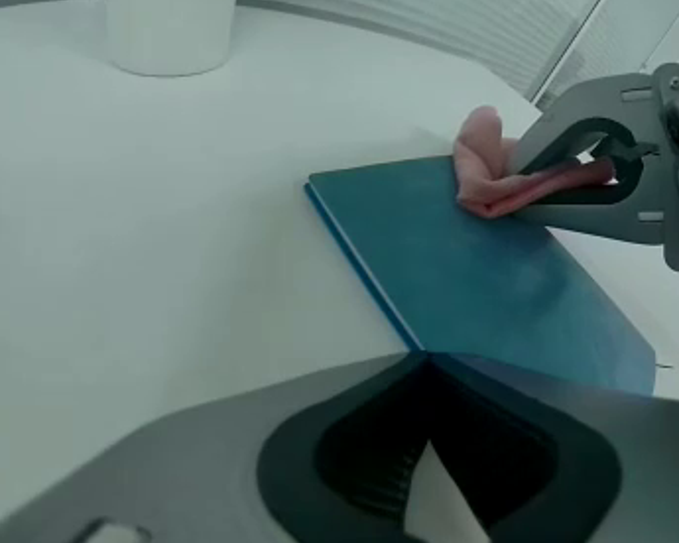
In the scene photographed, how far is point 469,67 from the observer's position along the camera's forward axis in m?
0.448

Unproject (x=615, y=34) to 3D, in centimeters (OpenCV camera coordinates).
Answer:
(97.2, -84.9, 55.7)

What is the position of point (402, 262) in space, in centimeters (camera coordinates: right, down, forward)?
(3.0, -0.4, 14.2)

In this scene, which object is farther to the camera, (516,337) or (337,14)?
(337,14)

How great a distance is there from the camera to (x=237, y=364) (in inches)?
4.33

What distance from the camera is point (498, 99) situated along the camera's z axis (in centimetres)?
38.2

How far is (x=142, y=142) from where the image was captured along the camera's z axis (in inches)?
5.82

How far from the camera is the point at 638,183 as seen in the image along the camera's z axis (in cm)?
10.0

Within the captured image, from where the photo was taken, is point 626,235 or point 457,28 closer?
point 626,235

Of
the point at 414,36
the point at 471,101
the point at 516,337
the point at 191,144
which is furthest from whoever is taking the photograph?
the point at 414,36

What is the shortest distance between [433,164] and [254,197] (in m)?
0.124

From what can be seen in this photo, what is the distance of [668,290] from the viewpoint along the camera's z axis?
0.218 metres

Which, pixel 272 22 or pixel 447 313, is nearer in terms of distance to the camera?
pixel 447 313

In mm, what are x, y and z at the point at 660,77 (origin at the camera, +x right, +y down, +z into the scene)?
(145, -85, 66)

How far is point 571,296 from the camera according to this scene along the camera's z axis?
15.8 cm

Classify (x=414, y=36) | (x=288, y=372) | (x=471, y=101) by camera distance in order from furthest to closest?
(x=414, y=36) > (x=471, y=101) > (x=288, y=372)

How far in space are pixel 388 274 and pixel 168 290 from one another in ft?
0.302

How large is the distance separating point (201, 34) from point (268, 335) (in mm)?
208

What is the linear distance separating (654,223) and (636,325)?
0.425 ft

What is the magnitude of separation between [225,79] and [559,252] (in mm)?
286

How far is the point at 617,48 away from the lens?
2.064 ft

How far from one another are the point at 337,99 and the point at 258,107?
0.235 feet

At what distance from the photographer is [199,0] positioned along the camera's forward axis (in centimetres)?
14.9
